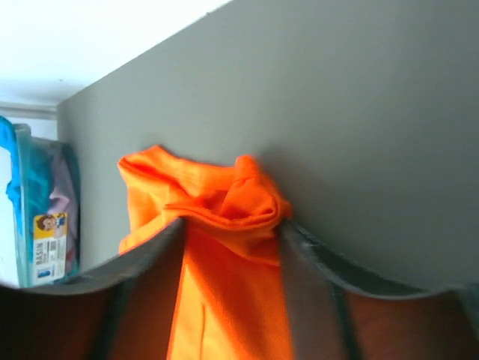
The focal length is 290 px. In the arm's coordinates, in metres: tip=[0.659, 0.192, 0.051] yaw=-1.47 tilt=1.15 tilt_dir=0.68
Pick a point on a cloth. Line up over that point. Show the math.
Cloth: at (233, 217)
Going straight down, the gripper lands at: (232, 222)
Offset right in the image: about -0.001 m
Offset up in the image: about 0.002 m
Image right, in the arm's axes = (cos(yaw), sin(yaw)) = (cos(-1.47), sin(-1.47)) = (0.101, -0.995)
Image up, in the arm's axes = (-sin(yaw), cos(yaw)) = (0.995, 0.101)
Move = offset right * image right + offset up * image up = -0.001 * (0.101, -0.995) + 0.002 * (0.995, 0.101) = (0.002, 0.001) m
New position = tip + move = (0.659, 0.192) + (0.002, 0.001) = (0.661, 0.193) m
Distance to move = sqrt(0.002^2 + 0.001^2) = 0.002 m
Lined up before the move (within 0.02 m)? 0.002 < 0.02, so yes
